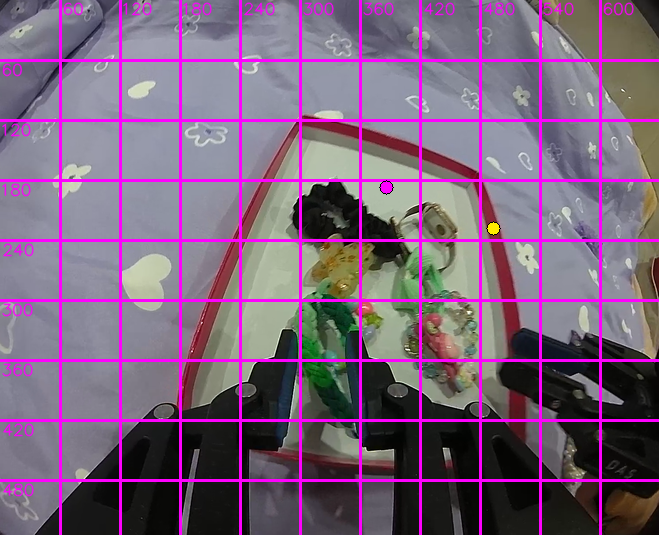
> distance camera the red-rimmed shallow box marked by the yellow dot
22.9 centimeters
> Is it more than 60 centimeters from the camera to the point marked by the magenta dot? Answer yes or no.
no
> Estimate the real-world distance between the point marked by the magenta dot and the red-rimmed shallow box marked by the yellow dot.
11.4 centimeters
